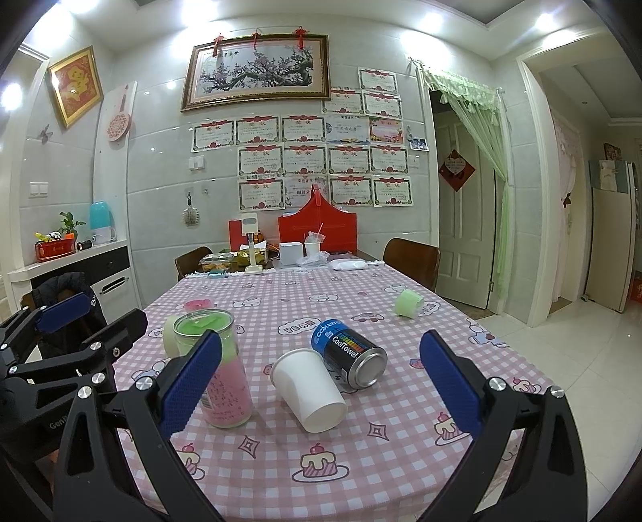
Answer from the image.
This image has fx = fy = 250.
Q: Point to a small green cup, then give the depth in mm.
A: x=408, y=304, 498 mm
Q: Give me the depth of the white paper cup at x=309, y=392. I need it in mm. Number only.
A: 239
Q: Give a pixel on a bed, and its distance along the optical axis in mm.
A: Bed not visible
